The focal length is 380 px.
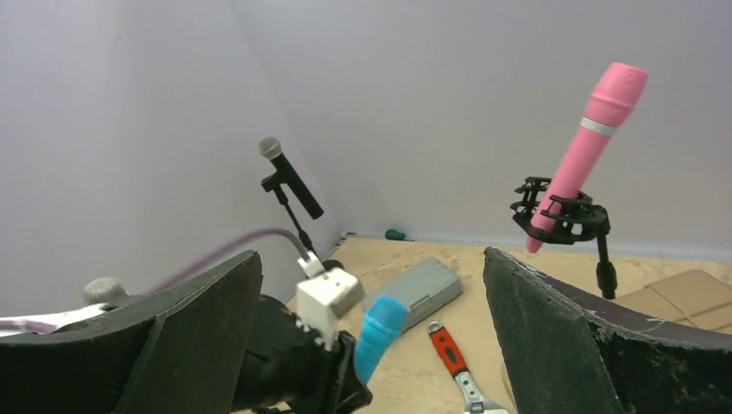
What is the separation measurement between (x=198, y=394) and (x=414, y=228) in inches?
37.24

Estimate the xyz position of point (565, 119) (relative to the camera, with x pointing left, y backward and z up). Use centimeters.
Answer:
(-33.7, -65.2, 16.3)

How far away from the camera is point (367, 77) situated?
0.827 metres

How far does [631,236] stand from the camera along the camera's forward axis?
71.0 cm

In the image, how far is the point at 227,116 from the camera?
924 mm

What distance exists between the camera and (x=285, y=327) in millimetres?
306

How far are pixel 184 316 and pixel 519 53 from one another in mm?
682

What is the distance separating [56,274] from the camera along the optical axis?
677mm

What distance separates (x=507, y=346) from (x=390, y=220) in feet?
3.087

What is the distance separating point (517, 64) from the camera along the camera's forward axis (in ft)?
2.113

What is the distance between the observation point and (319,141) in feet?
3.385

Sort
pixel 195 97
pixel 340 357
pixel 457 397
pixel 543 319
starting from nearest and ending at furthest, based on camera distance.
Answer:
pixel 543 319 < pixel 340 357 < pixel 457 397 < pixel 195 97

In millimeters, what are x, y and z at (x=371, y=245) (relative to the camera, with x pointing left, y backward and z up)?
(5, -1074, -94)

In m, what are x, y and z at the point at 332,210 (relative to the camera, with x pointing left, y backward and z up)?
(0.127, -1.182, 0.004)

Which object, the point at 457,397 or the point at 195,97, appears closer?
the point at 457,397

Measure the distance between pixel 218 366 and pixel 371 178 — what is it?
911 millimetres

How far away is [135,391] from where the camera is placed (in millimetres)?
73

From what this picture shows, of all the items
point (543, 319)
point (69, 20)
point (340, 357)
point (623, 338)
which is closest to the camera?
point (623, 338)

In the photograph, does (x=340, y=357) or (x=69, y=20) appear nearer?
(x=340, y=357)

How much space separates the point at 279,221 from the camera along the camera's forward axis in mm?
1052

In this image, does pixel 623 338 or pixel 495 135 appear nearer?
pixel 623 338

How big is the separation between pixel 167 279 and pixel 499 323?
2.839 ft

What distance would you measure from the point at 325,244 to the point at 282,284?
19.2 centimetres
